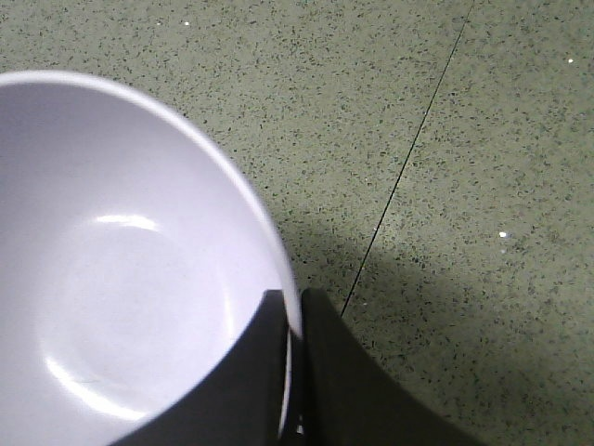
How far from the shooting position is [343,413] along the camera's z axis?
0.066 metres

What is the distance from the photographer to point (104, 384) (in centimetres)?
16.4

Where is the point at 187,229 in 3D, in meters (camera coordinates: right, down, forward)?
(-0.037, 0.007, 0.157)

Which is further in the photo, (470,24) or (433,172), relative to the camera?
(470,24)

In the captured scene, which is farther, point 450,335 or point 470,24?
point 470,24

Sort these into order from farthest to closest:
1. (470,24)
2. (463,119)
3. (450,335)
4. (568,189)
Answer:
(470,24) → (463,119) → (568,189) → (450,335)

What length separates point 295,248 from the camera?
1.010 feet

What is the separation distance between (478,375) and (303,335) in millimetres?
210

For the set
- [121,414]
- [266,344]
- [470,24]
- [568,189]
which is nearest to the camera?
[266,344]

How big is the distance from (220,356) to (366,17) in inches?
11.74

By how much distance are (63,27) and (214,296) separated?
34.0cm

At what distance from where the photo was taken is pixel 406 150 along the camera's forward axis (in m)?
0.322

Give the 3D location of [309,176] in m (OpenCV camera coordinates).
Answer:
(0.010, -0.024, 0.323)

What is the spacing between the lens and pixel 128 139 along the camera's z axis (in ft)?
0.452

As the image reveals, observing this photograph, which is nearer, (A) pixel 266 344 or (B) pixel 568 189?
(A) pixel 266 344

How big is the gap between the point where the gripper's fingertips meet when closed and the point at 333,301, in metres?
0.178

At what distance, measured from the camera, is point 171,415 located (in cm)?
6.5

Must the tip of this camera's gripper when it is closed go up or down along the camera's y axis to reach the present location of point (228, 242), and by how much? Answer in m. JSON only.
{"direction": "up", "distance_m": 0.019}

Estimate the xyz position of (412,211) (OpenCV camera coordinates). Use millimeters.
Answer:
(78, 1, 307)

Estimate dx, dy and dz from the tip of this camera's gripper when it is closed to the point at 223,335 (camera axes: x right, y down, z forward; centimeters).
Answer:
(-2.4, 1.2, 3.6)

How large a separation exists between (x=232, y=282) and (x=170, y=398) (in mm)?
46

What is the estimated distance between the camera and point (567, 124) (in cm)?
31.5

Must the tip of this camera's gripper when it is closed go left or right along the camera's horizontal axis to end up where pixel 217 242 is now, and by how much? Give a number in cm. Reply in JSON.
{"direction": "left", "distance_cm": 2.6}

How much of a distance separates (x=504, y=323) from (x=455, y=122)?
138 mm

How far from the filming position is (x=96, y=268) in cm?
16.5

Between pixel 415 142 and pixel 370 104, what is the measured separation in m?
0.044

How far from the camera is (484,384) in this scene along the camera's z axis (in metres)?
0.269
